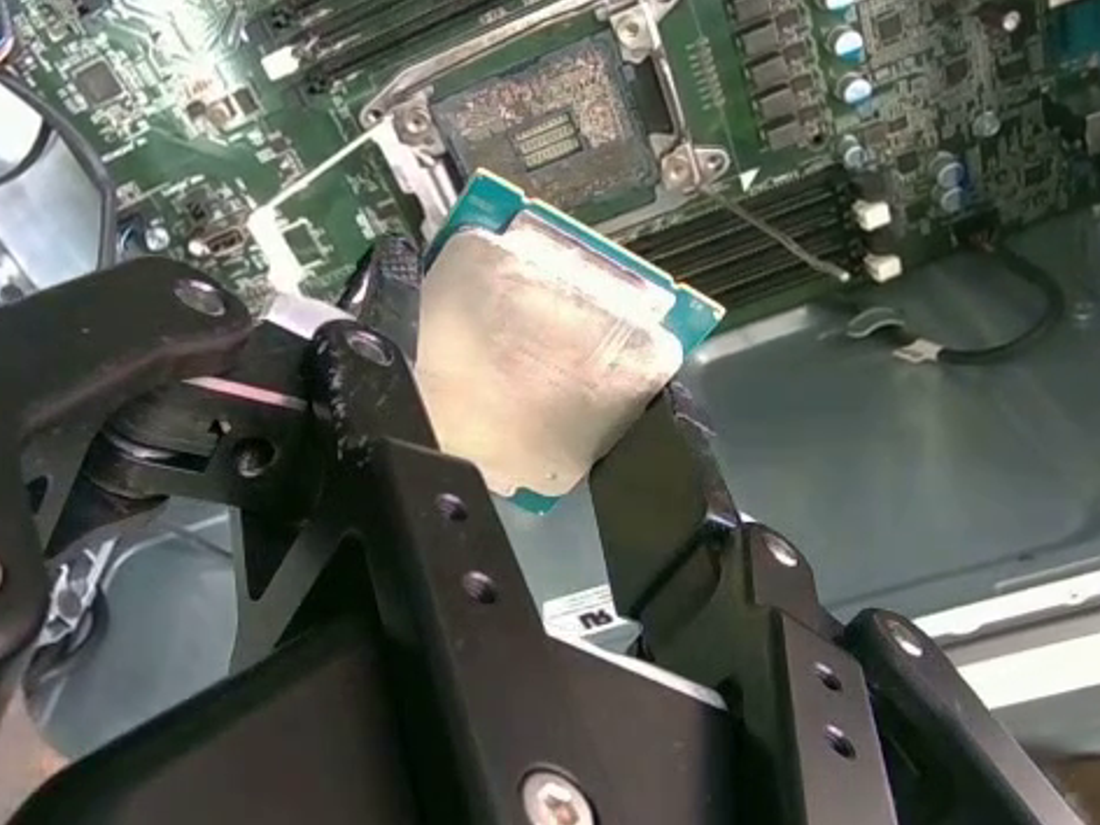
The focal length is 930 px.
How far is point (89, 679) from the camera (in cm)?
33.0
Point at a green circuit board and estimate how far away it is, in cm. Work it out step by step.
Position in the image: (222, 12)
Edges: (29, 81), (1061, 81)
Size in pixels = 1061 - 29 = 1032 px
Actual size ~ 31.7 cm
Distance = focal length * actual size / size in pixels = 930 * 31.7 / 1032 = 28.6 cm
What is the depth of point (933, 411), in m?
0.27
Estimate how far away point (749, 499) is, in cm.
27.1
